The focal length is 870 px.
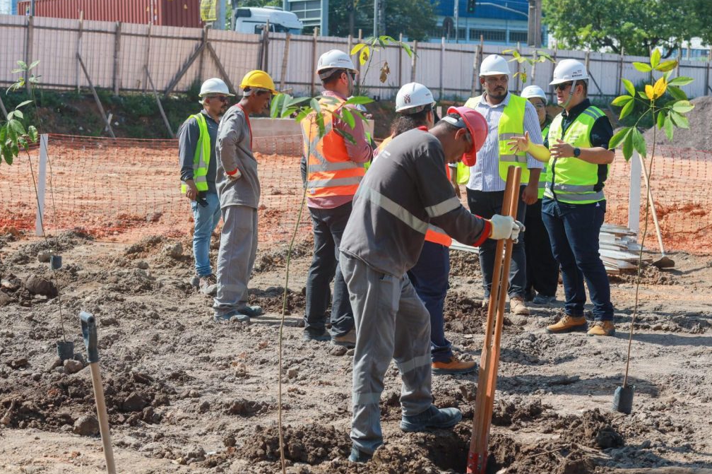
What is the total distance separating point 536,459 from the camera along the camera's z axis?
13.9 ft

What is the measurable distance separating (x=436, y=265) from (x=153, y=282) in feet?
12.9

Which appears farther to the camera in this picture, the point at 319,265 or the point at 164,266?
the point at 164,266

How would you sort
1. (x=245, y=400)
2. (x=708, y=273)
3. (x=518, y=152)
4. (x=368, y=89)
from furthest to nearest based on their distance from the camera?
(x=368, y=89) > (x=708, y=273) > (x=518, y=152) > (x=245, y=400)

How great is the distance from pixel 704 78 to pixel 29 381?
35235mm

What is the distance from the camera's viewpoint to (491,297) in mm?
4117

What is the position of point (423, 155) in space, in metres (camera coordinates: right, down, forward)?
(0.31, -0.37, 4.00)

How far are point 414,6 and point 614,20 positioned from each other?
16859 millimetres

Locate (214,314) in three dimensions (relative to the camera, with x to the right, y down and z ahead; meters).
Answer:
(-1.22, 0.67, 7.49)

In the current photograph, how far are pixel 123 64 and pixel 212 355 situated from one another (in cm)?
2038

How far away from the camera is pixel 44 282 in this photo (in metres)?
8.11

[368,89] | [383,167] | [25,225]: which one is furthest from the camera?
[368,89]

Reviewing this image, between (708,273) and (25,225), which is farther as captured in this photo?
(25,225)

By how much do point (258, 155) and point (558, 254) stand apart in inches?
556

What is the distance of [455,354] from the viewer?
627 centimetres

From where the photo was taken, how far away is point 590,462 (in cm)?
424

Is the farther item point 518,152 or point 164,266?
point 164,266

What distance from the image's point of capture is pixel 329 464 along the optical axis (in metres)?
4.23

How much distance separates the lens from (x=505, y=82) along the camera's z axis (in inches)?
272

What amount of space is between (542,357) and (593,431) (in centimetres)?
170

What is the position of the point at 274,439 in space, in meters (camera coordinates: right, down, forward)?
(-0.42, 1.04, 4.46)

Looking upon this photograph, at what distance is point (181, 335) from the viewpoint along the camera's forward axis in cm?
692

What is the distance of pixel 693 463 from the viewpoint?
4371 mm
